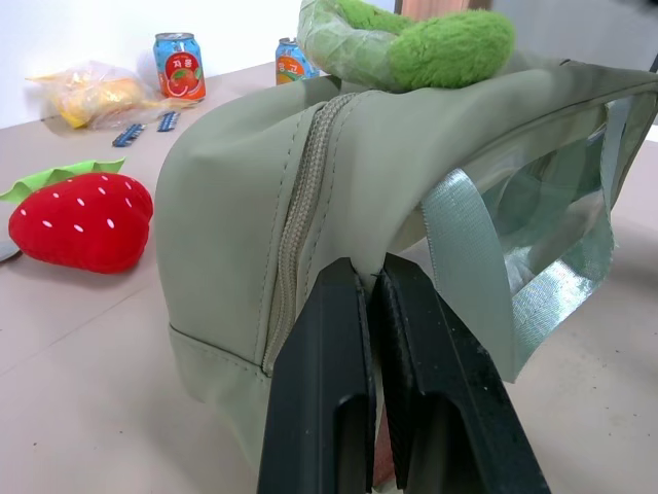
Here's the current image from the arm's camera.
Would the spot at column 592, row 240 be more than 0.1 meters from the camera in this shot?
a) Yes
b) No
a
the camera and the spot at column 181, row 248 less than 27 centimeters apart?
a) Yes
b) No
a
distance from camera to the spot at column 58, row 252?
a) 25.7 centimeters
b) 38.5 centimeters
a
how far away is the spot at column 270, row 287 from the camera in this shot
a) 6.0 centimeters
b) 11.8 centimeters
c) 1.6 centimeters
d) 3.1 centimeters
b
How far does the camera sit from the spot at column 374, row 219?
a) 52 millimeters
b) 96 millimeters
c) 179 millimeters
b
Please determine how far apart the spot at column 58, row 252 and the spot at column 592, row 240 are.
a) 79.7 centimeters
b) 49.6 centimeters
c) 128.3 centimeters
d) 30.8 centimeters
d
